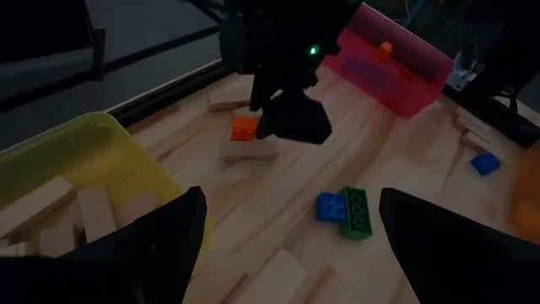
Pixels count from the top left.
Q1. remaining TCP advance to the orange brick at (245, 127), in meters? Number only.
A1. 0.268

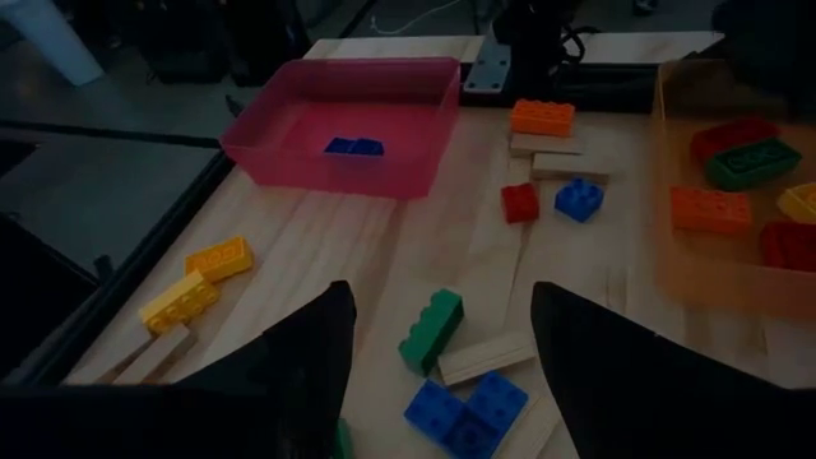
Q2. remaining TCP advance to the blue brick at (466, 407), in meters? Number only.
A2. 0.133

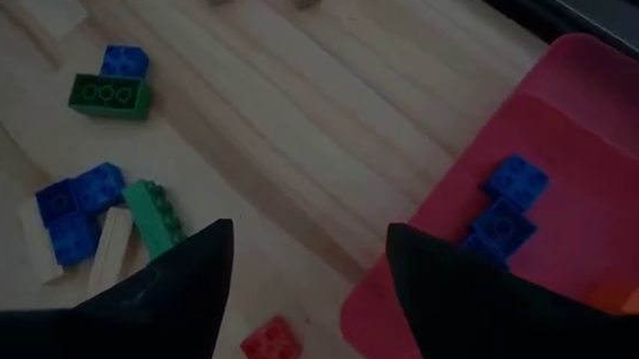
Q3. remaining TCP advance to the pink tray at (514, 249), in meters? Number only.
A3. 0.122

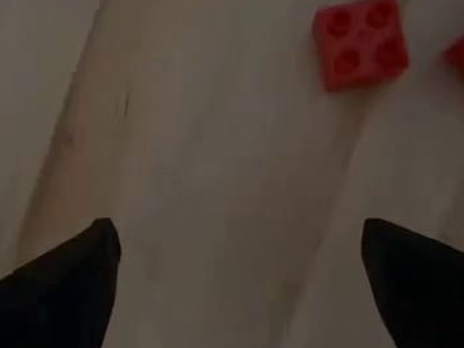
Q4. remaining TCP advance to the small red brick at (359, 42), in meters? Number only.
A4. 0.082

